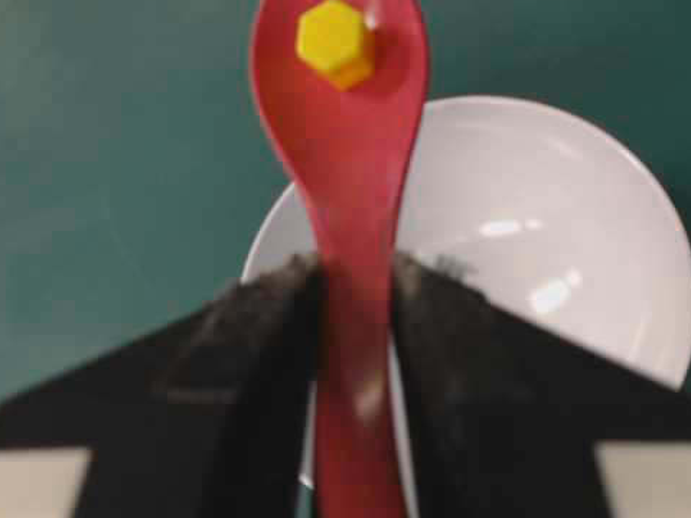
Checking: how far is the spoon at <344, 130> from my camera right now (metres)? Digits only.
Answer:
0.172
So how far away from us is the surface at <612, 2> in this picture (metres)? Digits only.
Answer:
0.390
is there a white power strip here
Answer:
no
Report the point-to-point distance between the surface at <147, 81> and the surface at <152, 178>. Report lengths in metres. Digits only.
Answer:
0.054
